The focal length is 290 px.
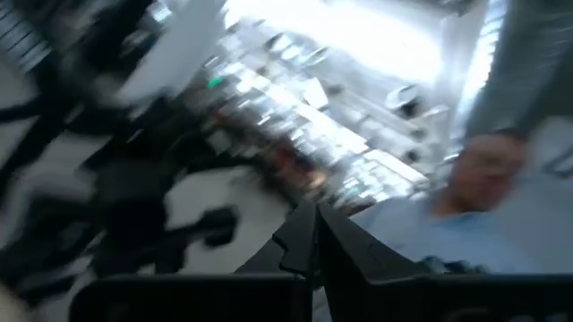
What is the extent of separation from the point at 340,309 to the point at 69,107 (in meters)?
0.331

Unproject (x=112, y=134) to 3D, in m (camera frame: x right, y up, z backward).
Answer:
(-0.179, 0.030, -0.292)

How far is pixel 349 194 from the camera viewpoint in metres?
2.986

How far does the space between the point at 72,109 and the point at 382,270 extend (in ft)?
1.108

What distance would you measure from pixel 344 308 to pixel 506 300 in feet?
0.137

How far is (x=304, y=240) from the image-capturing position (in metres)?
0.074

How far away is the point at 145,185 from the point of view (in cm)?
24.2

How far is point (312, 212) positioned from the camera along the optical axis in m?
0.095

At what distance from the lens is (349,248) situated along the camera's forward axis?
0.070 meters

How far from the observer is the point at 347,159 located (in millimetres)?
3035

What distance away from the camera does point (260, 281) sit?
1.37 inches

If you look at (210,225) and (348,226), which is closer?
(348,226)

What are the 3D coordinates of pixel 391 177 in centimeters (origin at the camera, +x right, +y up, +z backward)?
(105.8, -13.7, -298.8)

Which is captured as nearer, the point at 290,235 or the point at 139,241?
the point at 290,235

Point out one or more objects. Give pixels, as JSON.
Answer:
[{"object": "person", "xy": [484, 206]}]

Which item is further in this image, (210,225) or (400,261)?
(210,225)

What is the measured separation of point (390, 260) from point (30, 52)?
384mm

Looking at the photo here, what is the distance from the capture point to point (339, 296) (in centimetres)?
7.4
